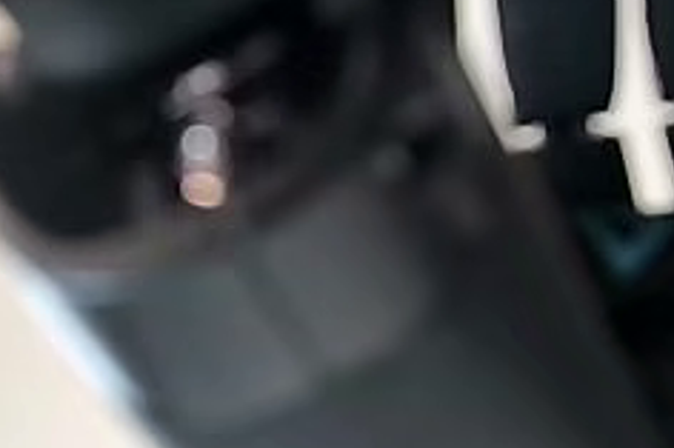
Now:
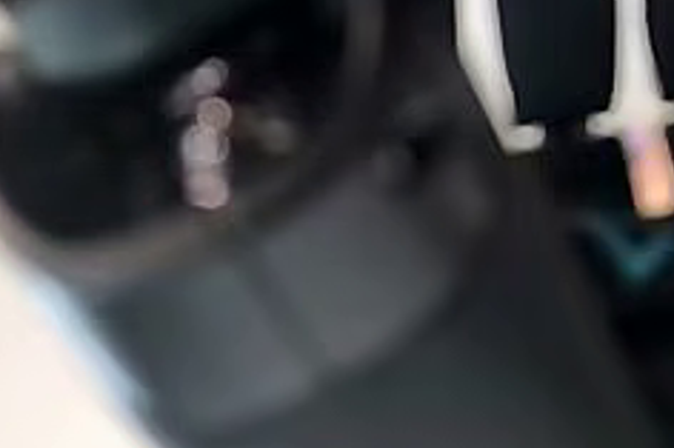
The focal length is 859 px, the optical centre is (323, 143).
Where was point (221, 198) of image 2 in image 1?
moved
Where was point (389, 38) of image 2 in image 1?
moved
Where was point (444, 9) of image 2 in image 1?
on the gripper
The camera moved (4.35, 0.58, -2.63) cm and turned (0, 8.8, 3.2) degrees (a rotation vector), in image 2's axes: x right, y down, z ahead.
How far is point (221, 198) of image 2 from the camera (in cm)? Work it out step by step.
Same point in image 1: it moved, so can't triangulate
Depth by eye ≈ 6.7 cm
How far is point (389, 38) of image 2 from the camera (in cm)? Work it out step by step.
Same point in image 1: it moved, so can't triangulate
Depth by eye ≈ 6.7 cm
